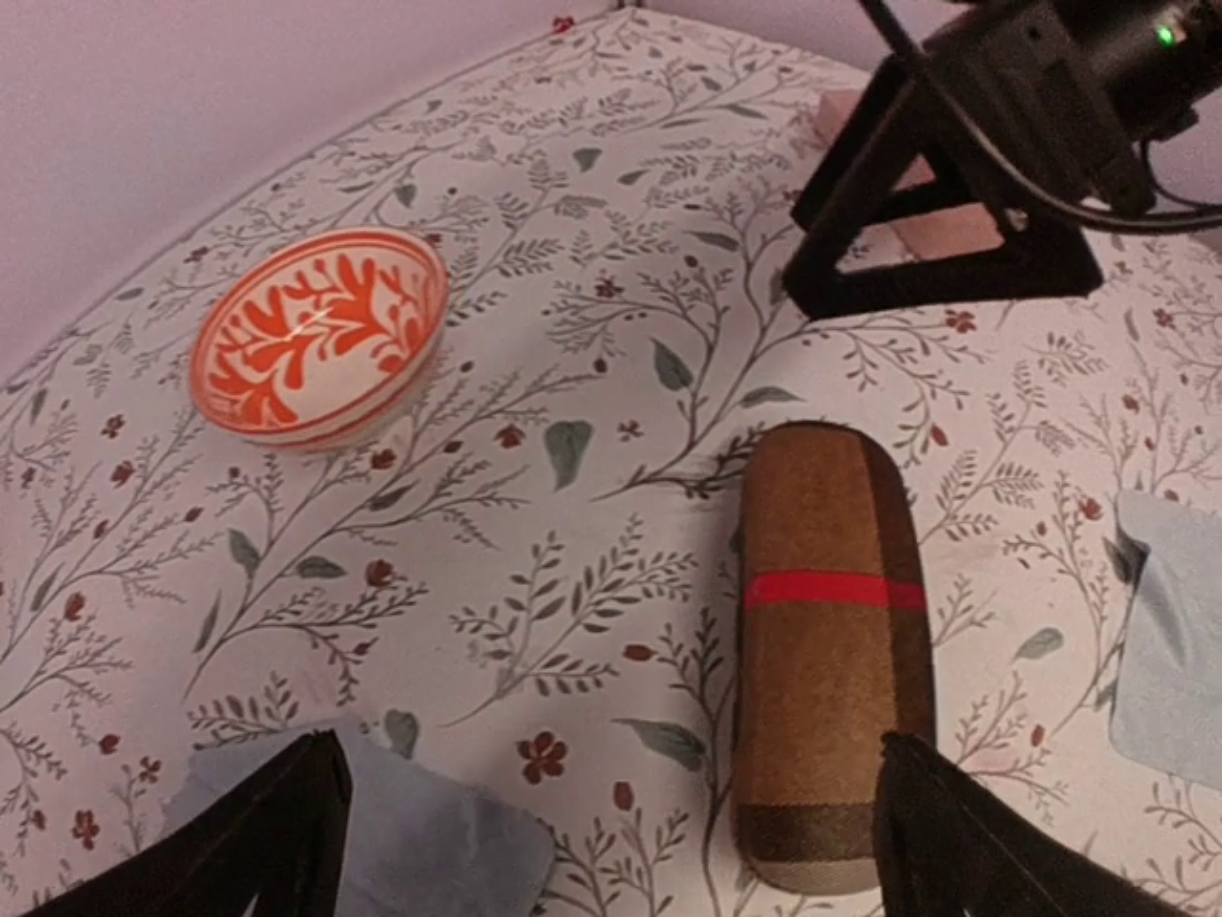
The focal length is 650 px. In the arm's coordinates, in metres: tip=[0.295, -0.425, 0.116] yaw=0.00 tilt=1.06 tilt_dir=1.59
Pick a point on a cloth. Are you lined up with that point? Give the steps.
Cloth: at (434, 849)
Going straight down, the gripper lands at: (622, 816)
Offset right in the image ≈ -0.061 m
Offset up in the image ≈ -0.014 m
Image right, in the arm's axes = (cos(yaw), sin(yaw)) = (cos(0.00), sin(0.00)) = (1.000, 0.000)
Image up, in the arm's axes = (-sin(yaw), cos(yaw)) = (0.000, 1.000)
Move = offset right × image right + offset up × image up = -0.061 × (1.000, 0.000) + (-0.014) × (0.000, 1.000) = (-0.061, -0.014) m
New position = tip + move = (0.295, -0.425) + (-0.061, -0.014) = (0.234, -0.439) m
Distance to move = √((-0.061)² + (-0.014)²) = 0.063 m
Lined up (within 0.02 m)? 0.063 ≥ 0.02, so no
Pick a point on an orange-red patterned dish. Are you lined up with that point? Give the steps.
Orange-red patterned dish: at (308, 358)
Going straight down, the gripper lands at: (622, 816)
Offset right in the image ≈ -0.143 m
Offset up in the image ≈ 0.184 m
Image right, in the arm's axes = (cos(yaw), sin(yaw)) = (cos(0.00), sin(0.00)) = (1.000, 0.000)
Image up, in the arm's axes = (-sin(yaw), cos(yaw)) = (0.000, 1.000)
Move = offset right × image right + offset up × image up = -0.143 × (1.000, 0.000) + 0.184 × (0.000, 1.000) = (-0.143, 0.184) m
New position = tip + move = (0.295, -0.425) + (-0.143, 0.184) = (0.152, -0.241) m
Distance to move = √((-0.143)² + 0.184²) = 0.233 m
Lined up (within 0.02 m)? 0.233 ≥ 0.02, so no
